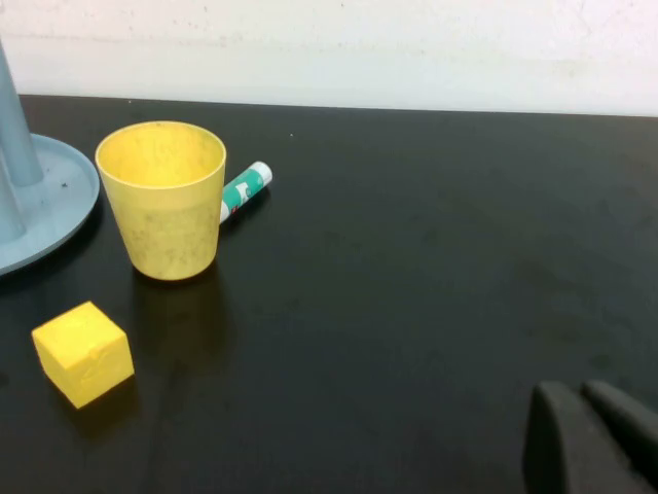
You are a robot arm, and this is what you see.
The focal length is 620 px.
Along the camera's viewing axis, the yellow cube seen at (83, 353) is 315 millimetres out.
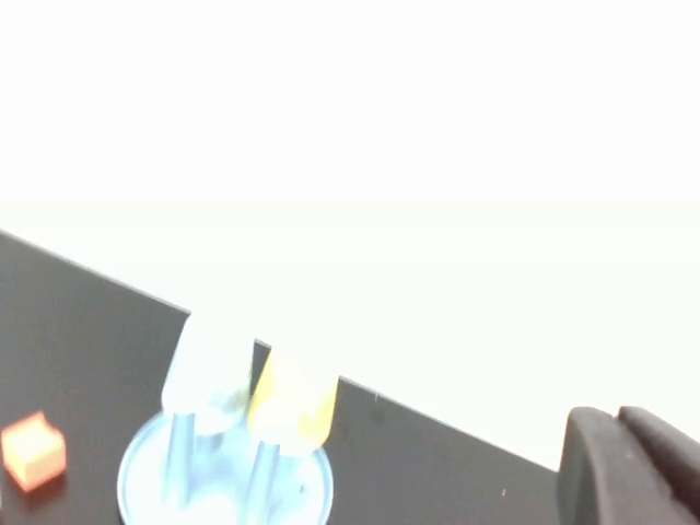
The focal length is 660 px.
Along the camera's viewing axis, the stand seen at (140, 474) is 562 millimetres out.
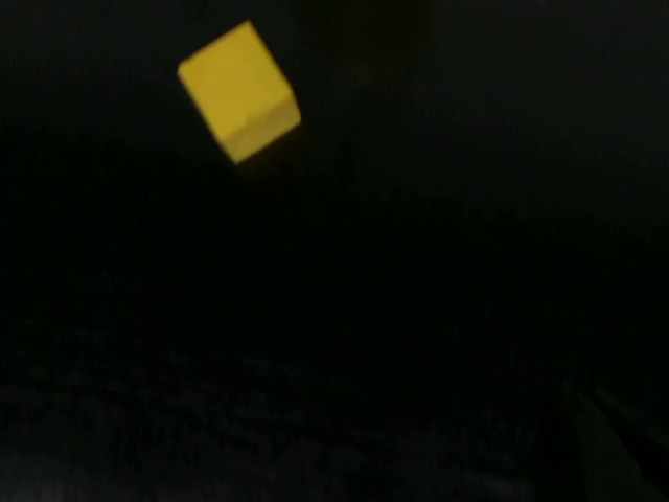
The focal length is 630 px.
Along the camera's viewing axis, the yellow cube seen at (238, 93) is 285 millimetres out.
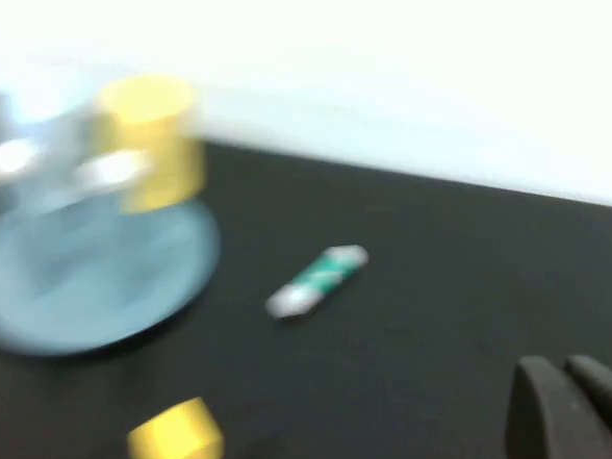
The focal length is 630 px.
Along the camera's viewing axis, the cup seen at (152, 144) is 461 millimetres out.
